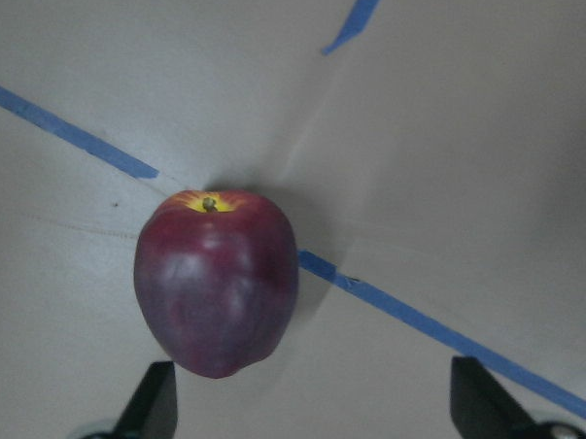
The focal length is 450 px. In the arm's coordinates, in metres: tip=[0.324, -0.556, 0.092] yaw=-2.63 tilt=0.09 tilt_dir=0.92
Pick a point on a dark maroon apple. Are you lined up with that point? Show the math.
Dark maroon apple: at (218, 271)
Spot straight below the gripper: (312, 286)
Offset right in the image ≈ -0.039 m
Offset up in the image ≈ 0.026 m
Image right, in the arm's axes = (cos(yaw), sin(yaw)) = (cos(-2.63), sin(-2.63)) = (-0.872, -0.490)
Image up, in the arm's axes = (-sin(yaw), cos(yaw)) = (0.490, -0.872)
Move = offset right * image right + offset up * image up = -0.039 * (-0.872, -0.490) + 0.026 * (0.490, -0.872) = (0.047, -0.004) m
Goal = tip + move = (0.324, -0.556) + (0.047, -0.004) = (0.371, -0.560) m
Length of the move = sqrt(0.047^2 + (-0.004)^2) = 0.047 m
Lined up (within 0.02 m)? 0.047 >= 0.02, so no
